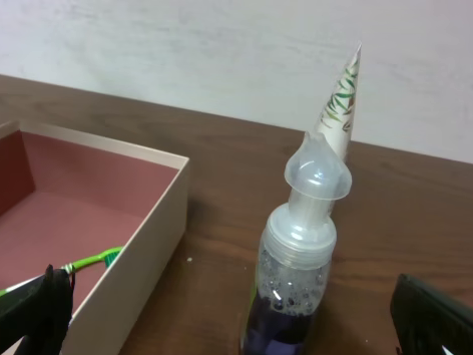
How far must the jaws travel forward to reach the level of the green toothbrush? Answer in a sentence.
Along where the gripper points, the separation between its tips and the green toothbrush is 16.4cm.
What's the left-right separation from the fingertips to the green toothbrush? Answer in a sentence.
I need to move sideways to line up with the green toothbrush, and the move is 14.0cm left.
